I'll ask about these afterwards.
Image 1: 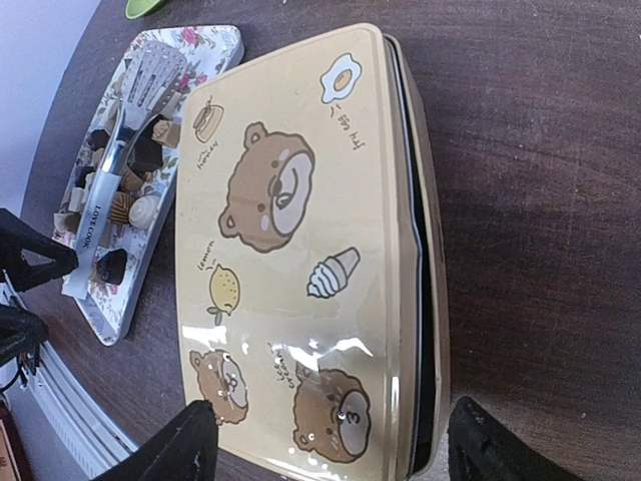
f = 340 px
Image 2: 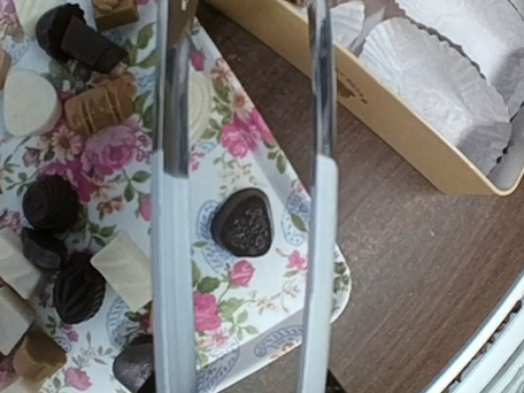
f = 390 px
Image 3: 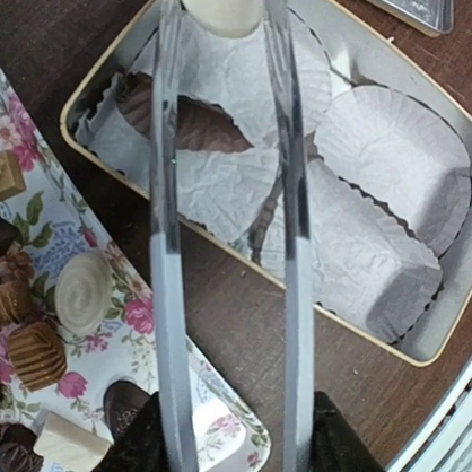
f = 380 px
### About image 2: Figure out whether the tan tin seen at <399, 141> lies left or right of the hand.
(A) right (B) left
A

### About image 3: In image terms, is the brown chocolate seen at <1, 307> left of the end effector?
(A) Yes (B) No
A

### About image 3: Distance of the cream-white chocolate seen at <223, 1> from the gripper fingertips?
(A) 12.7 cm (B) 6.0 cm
A

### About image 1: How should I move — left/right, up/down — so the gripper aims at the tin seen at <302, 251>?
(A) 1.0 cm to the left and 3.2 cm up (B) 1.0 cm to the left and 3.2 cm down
A

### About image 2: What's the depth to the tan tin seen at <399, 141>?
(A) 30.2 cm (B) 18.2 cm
B

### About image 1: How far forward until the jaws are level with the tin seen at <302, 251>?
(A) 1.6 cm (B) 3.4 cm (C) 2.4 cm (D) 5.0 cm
D

